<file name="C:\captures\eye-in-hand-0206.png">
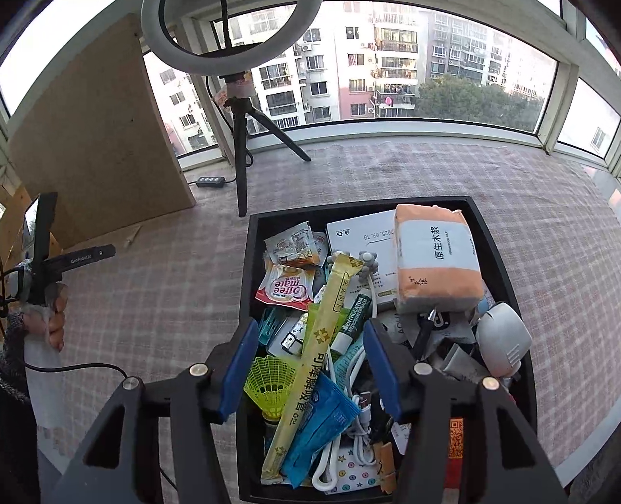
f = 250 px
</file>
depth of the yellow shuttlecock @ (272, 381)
22.6 centimetres
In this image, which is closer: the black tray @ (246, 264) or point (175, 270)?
The black tray @ (246, 264)
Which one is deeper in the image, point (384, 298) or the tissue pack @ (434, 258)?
Point (384, 298)
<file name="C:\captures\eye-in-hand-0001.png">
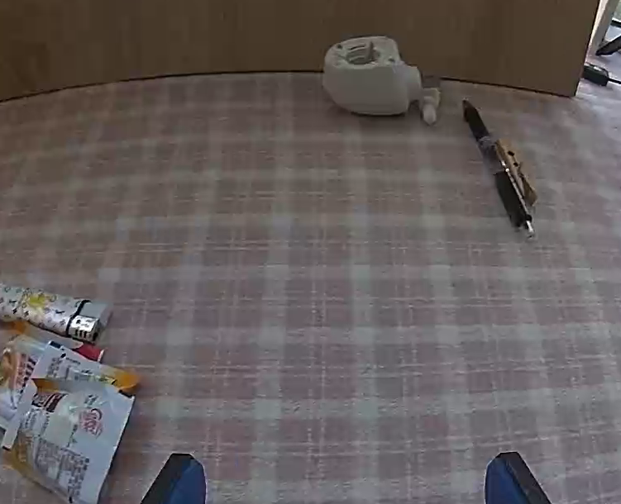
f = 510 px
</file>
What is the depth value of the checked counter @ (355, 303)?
26.6 centimetres
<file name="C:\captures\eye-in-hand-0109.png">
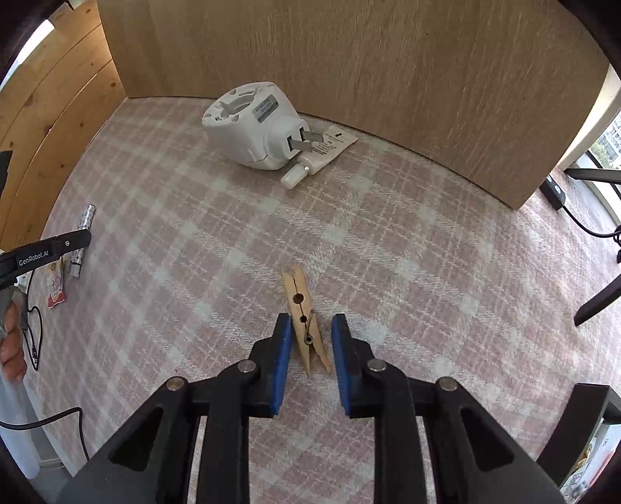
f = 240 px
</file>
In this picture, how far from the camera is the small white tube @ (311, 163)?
14.7 centimetres
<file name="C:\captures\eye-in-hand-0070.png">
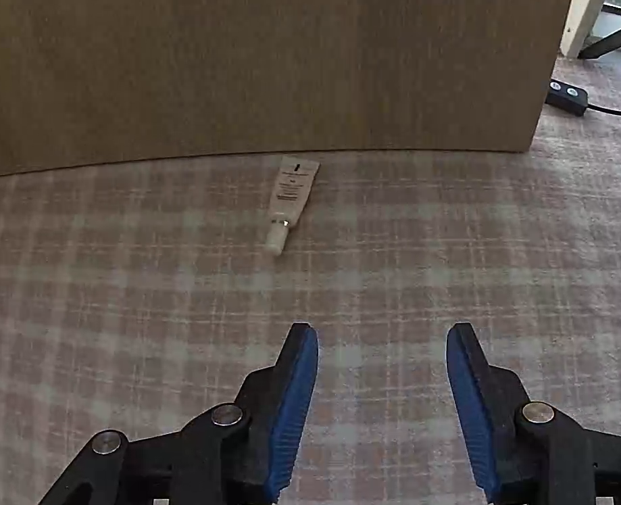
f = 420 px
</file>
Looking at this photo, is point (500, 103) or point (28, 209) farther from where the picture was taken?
Point (28, 209)
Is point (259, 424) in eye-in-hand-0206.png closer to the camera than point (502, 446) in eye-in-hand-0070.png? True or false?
False
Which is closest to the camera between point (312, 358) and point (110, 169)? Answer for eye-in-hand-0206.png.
Point (312, 358)
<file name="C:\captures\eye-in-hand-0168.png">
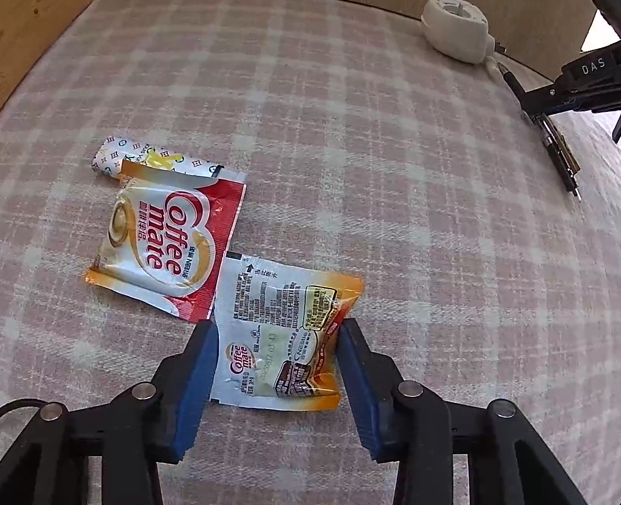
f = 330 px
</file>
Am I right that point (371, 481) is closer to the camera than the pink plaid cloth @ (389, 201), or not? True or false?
True
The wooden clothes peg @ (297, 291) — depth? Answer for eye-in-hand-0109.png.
12.9 centimetres
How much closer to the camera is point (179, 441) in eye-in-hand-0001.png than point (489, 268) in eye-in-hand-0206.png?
3.8 centimetres
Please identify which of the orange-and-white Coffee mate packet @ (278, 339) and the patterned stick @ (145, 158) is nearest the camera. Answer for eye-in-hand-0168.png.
The orange-and-white Coffee mate packet
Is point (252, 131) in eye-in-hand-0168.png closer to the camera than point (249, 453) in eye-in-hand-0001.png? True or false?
True
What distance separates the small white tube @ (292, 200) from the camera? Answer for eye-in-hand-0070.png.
23.9 centimetres
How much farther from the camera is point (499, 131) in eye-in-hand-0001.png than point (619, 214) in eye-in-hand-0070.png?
15.6 centimetres
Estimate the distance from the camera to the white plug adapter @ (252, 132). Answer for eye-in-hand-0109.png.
12.2 centimetres
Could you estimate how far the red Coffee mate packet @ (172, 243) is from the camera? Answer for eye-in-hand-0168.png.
12.5 centimetres
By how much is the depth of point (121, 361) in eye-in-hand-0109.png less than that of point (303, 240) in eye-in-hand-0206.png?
16.4 centimetres
